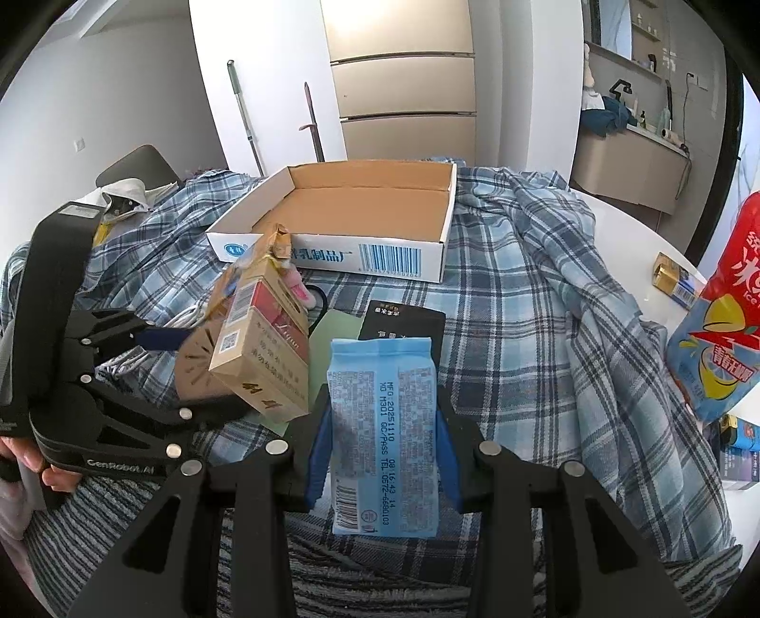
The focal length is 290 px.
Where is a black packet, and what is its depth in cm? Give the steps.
Pixel: (404, 323)
Opposite edges: (365, 315), (442, 340)
Size in the image = √((442 − 365)² + (340 − 315)²) = 81 px
True size ≈ 4.7 cm
Distance from the camera = focal length × true size / size in the image = 290 × 4.7 / 81 = 16.8 cm
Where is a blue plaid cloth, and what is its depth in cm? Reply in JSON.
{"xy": [522, 309], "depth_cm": 20.5}
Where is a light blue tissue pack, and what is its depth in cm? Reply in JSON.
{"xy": [382, 437], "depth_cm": 9.8}
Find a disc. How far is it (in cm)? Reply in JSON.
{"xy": [197, 366], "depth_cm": 17.4}
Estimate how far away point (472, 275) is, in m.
0.237
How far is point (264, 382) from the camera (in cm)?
12.9
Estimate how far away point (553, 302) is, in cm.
20.2
